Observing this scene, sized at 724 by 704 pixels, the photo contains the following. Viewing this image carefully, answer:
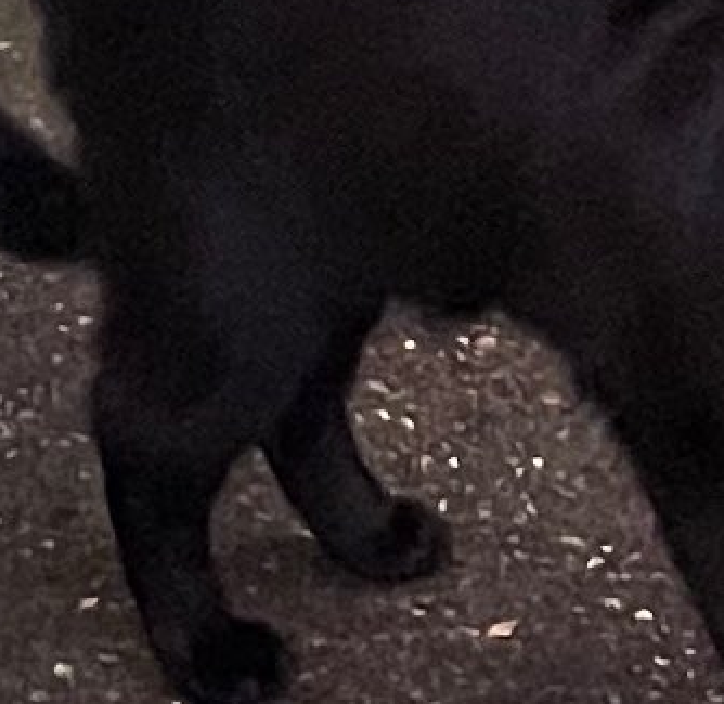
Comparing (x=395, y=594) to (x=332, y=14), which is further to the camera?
(x=395, y=594)

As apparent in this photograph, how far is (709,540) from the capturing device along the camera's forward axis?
2.04 metres

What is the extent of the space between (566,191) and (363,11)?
0.18 metres

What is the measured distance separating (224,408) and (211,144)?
0.20 metres

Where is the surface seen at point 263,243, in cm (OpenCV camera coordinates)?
(-7, -7, 207)

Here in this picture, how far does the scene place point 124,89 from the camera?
6.75ft

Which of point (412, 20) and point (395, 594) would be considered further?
point (395, 594)

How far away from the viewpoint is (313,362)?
7.14ft

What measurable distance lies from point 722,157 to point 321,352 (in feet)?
1.36

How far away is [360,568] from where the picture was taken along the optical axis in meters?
2.41

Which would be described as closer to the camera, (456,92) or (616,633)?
(456,92)

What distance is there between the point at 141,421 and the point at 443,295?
0.23m

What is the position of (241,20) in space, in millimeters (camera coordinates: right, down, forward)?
(-79, -216, 2008)

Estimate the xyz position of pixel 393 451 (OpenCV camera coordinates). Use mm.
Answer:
(26, 81, 2508)

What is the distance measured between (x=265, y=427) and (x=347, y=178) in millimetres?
232

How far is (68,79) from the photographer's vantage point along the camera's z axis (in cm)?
210

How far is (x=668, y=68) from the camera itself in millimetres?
1921

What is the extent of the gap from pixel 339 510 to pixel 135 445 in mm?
255

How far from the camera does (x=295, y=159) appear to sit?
80.2 inches

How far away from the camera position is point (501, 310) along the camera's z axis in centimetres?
214

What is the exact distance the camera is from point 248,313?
2087mm
